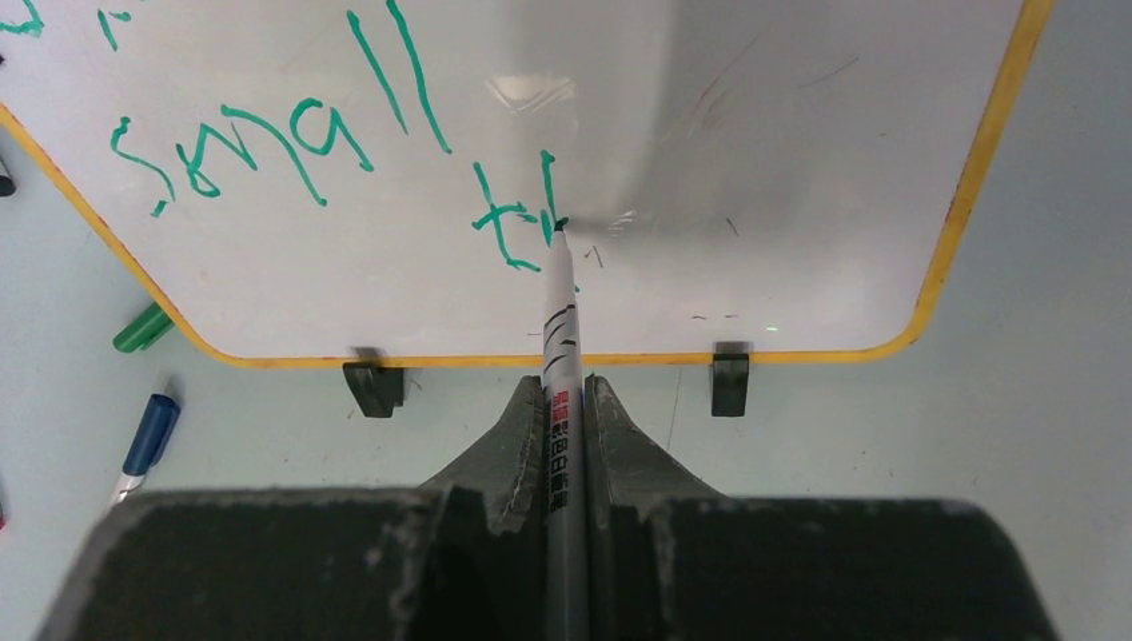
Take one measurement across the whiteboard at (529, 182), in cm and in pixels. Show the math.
True size ≈ 30.8 cm
Edge pixels: (56, 182), (980, 182)
Apparent size = 980 − 56 = 924 px
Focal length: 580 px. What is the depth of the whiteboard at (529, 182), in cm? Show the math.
Distance from the camera = focal length × true size ÷ apparent size = 580 × 30.8 ÷ 924 = 19.3 cm
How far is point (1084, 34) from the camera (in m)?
0.222
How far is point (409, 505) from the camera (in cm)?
3.5
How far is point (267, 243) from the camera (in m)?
0.215
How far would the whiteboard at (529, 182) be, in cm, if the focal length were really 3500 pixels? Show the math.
Distance from the camera = focal length × true size ÷ apparent size = 3500 × 30.8 ÷ 924 = 116.7 cm
